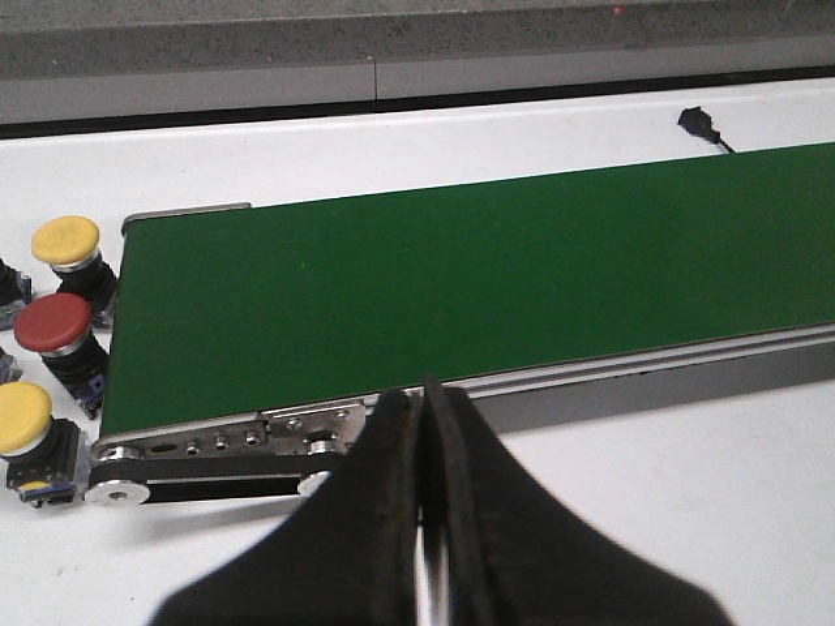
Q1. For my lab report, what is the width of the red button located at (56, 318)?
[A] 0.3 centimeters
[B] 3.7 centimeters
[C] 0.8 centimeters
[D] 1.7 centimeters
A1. [B] 3.7 centimeters

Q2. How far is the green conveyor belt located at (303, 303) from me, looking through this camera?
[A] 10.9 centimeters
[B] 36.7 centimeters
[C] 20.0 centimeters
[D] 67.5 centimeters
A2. [B] 36.7 centimeters

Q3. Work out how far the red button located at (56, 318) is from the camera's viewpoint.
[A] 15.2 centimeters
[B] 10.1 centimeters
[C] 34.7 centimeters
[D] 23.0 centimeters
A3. [C] 34.7 centimeters

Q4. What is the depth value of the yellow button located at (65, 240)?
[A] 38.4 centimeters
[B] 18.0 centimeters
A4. [A] 38.4 centimeters

